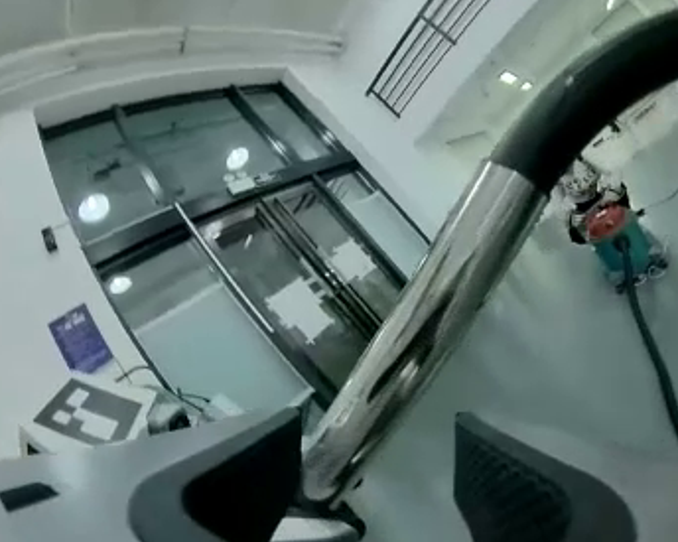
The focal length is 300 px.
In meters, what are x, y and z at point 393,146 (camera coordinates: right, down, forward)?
(0.845, -2.006, 4.525)

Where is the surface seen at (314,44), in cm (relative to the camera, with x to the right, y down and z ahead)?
(-51.9, -402.1, 457.3)

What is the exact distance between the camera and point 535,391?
134.4cm

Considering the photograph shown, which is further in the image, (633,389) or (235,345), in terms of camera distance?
(235,345)

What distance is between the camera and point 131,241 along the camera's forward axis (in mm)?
2389

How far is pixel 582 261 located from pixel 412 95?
3.947 m

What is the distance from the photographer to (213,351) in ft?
7.850

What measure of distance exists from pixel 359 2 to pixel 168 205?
15.619 feet

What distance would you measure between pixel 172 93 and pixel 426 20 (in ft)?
12.880

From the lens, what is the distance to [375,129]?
454.6cm

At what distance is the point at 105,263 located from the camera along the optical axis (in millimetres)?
2256

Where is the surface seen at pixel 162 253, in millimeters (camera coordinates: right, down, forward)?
(-1639, -161, 2598)

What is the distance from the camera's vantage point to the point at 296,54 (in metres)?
4.579

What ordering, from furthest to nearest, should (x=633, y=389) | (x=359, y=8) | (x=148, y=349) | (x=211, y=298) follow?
(x=359, y=8) → (x=211, y=298) → (x=148, y=349) → (x=633, y=389)

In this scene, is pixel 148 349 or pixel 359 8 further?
pixel 359 8

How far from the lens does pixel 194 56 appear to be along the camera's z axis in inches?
134.87

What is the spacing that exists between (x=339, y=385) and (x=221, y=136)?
3.418m

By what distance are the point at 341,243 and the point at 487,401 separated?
239.7cm

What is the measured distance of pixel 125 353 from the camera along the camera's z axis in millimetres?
1801

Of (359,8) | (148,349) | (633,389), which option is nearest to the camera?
(633,389)

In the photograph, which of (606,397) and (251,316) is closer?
(606,397)

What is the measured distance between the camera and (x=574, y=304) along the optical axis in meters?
1.667

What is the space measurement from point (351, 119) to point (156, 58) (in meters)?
2.902
